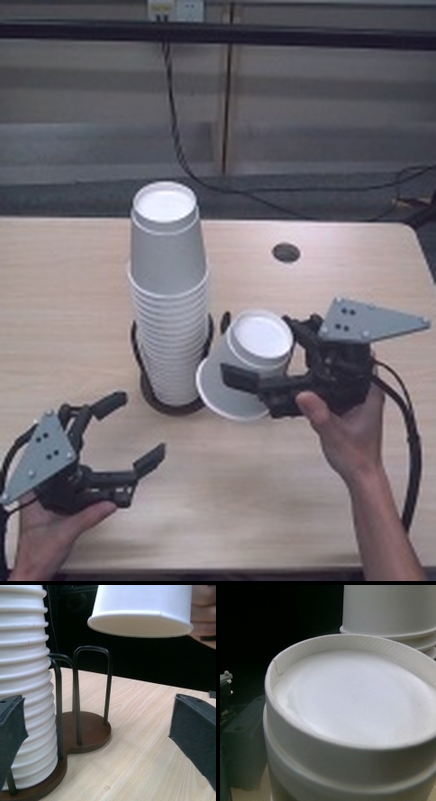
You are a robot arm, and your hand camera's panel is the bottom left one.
The distance between the lens and the holder seen at (86, 731) is 29.1 centimeters.
In this image, the depth of the spot at (79, 757) is roughly 25.2 centimeters.
From the look of it, the spot at (83, 685) is 51.9 centimeters from the camera.
Looking through the camera, the spot at (59, 607) is about 151.4 centimeters away.
